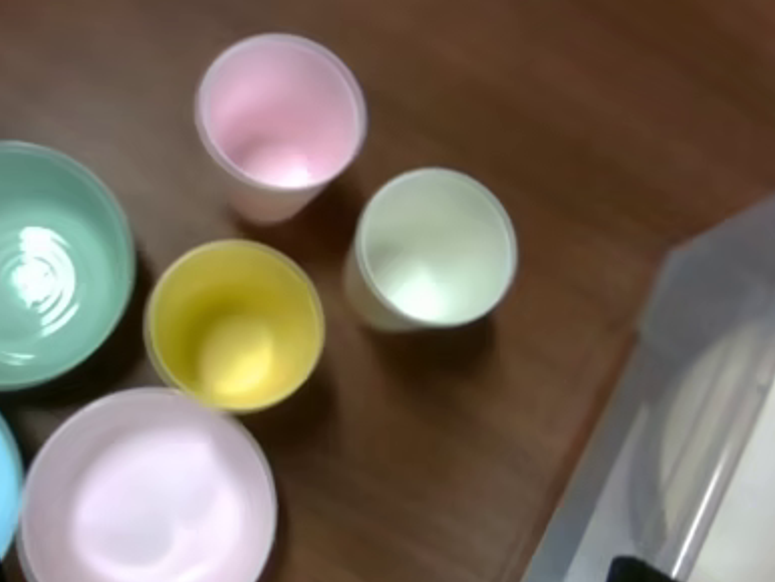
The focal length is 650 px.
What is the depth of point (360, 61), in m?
0.410
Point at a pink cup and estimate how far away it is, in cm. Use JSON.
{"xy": [278, 97], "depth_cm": 35.1}
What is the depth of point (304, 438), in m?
0.374
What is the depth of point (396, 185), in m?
0.315
